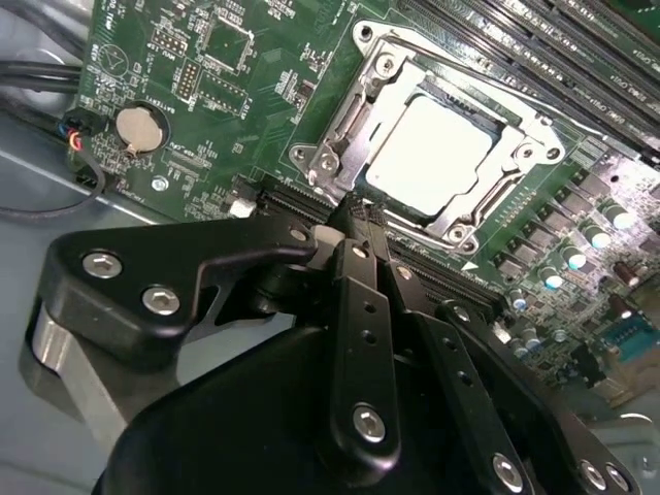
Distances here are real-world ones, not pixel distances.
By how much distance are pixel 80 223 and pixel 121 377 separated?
0.458ft

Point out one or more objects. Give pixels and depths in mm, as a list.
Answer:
- cpu cover [345,124]: 167 mm
- green motherboard [207,93]: 171 mm
- coin battery [139,128]: 175 mm

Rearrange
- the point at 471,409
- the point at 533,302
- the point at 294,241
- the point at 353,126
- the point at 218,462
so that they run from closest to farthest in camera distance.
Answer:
the point at 218,462 → the point at 471,409 → the point at 294,241 → the point at 353,126 → the point at 533,302

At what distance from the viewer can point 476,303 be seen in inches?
8.62

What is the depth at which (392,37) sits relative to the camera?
151 mm

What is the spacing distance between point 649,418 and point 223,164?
242 mm

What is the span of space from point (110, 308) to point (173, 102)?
134mm

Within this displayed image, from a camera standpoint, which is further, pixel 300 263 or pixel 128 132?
pixel 128 132

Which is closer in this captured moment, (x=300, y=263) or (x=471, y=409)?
(x=471, y=409)

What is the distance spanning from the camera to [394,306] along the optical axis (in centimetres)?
11.0

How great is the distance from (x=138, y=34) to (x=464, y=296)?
0.193 metres

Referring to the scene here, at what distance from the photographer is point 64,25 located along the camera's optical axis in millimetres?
174

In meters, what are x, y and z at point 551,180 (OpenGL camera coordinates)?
(0.099, 0.029, -0.181)

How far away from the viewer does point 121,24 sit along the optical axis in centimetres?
15.8

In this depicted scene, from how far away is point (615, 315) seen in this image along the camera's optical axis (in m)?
0.220

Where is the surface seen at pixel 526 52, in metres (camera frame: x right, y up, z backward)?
(0.074, 0.073, -0.152)

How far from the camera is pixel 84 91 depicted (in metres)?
0.174

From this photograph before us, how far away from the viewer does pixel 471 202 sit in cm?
18.4
